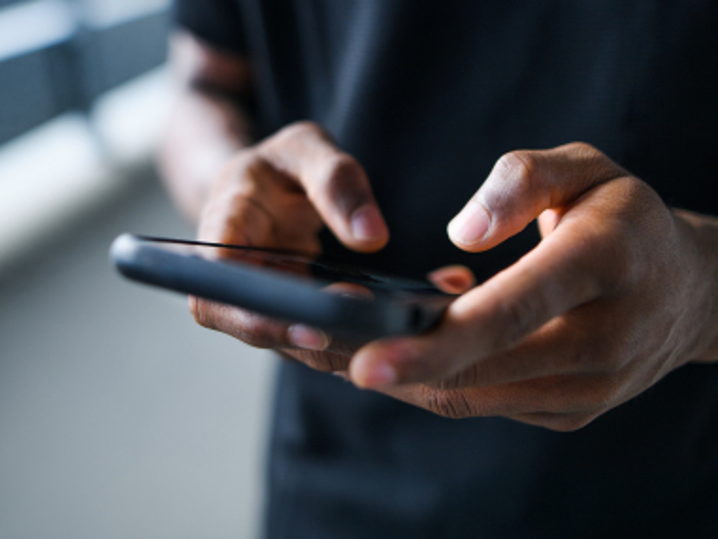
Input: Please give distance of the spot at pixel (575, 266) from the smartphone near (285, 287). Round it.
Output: around 5 inches
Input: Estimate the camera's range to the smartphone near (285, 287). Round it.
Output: around 11 inches
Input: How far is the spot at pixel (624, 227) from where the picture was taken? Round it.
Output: around 12 inches
